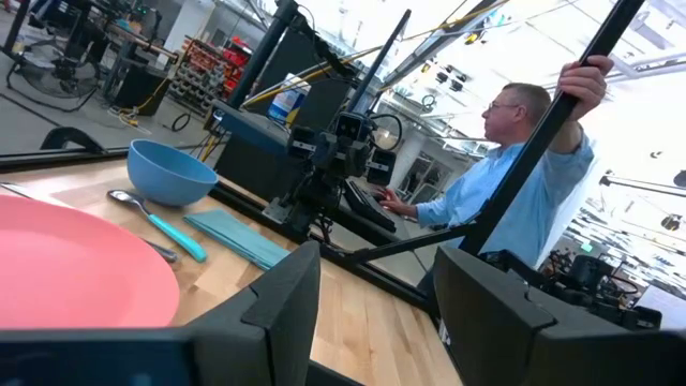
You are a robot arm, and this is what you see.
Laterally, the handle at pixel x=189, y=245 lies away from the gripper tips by 22cm left.
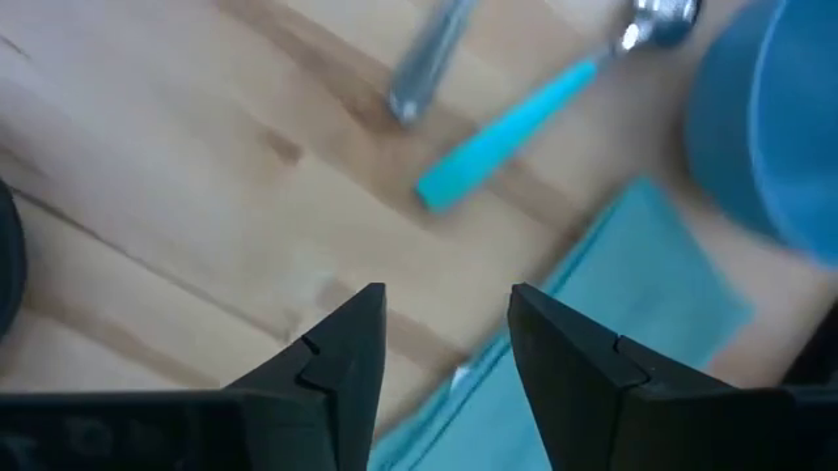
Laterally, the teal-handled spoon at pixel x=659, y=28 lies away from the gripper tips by 12cm right.
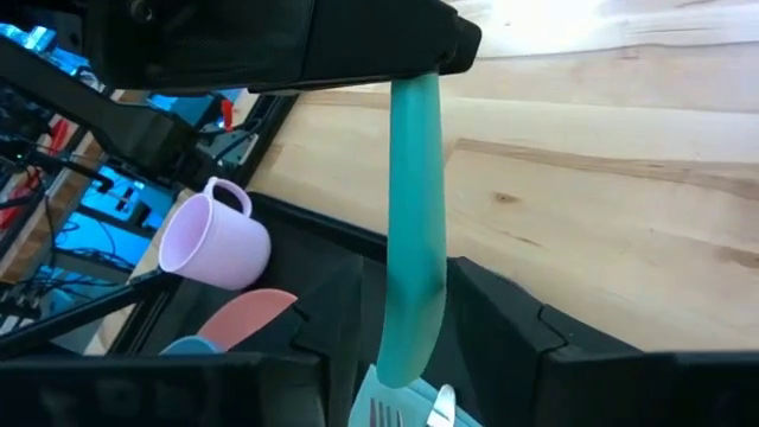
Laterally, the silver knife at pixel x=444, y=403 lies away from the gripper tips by 3cm right.
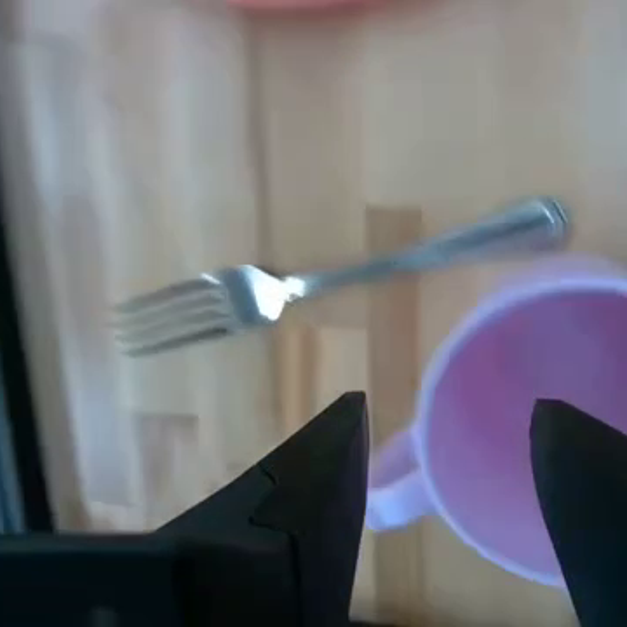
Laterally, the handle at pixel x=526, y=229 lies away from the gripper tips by 4cm right.
